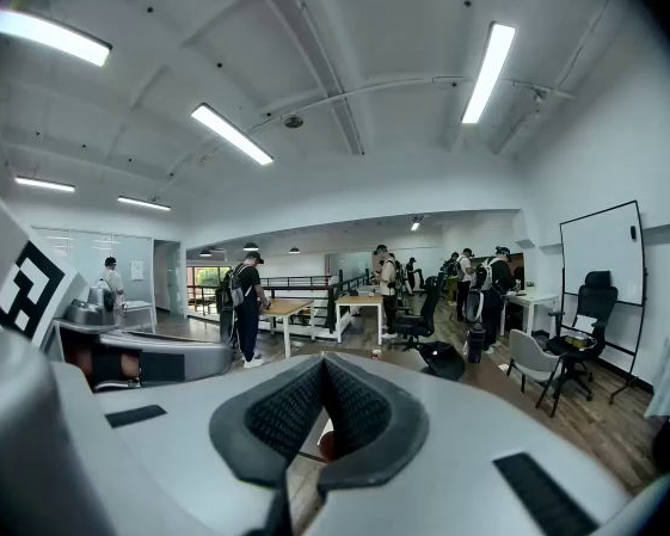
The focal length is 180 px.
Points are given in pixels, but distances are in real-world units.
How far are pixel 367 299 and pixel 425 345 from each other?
224.7cm

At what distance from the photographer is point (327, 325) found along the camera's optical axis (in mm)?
3481

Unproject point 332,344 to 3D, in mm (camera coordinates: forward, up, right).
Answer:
(2907, -1291, -34)

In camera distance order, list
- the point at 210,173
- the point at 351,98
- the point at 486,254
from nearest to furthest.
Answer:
1. the point at 351,98
2. the point at 210,173
3. the point at 486,254

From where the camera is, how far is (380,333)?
9.230 feet

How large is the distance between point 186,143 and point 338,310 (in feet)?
13.206

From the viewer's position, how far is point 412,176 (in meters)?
2.700

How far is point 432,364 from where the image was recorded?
0.811 metres

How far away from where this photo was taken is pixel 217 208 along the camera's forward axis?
12.720 ft

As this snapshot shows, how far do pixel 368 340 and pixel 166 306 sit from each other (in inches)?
241.80

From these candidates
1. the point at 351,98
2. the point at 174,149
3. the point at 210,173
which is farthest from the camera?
the point at 210,173

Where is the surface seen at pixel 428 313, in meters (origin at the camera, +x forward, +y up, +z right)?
(2.290, -0.624, 1.276)

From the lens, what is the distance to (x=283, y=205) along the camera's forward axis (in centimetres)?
336.3

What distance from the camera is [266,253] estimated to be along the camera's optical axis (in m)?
6.029

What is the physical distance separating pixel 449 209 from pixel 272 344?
3695mm

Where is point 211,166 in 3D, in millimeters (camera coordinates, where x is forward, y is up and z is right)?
(2980, 2125, -2562)

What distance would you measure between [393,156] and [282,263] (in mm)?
4649

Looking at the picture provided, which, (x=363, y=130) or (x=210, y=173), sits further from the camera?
(x=210, y=173)

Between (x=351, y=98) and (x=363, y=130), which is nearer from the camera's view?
(x=351, y=98)

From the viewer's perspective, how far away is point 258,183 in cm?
351.3

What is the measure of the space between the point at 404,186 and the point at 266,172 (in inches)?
110.38

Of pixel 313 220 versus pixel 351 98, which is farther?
pixel 313 220

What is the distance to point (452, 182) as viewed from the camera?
251.4 cm
